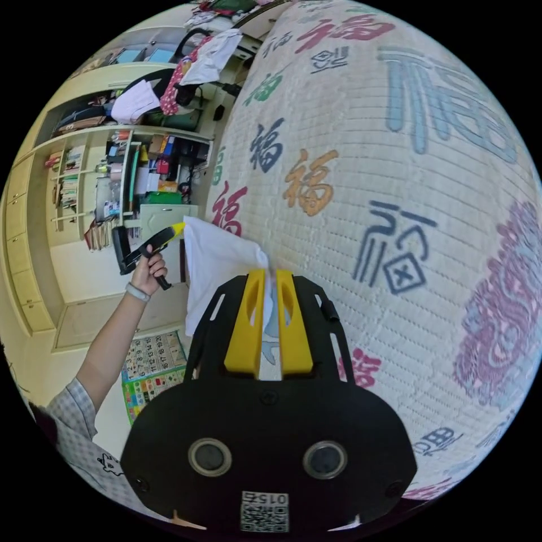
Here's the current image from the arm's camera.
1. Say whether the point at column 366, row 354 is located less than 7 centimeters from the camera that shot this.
no
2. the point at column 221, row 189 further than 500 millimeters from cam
no
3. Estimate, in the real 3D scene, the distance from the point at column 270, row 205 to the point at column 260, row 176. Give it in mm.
I'd say 49 millimeters.
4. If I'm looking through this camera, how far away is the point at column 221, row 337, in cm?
It's about 7.0 centimeters away.
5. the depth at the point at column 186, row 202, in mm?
Approximately 1797 millimeters.
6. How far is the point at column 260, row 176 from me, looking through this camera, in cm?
Its depth is about 18.9 centimeters.
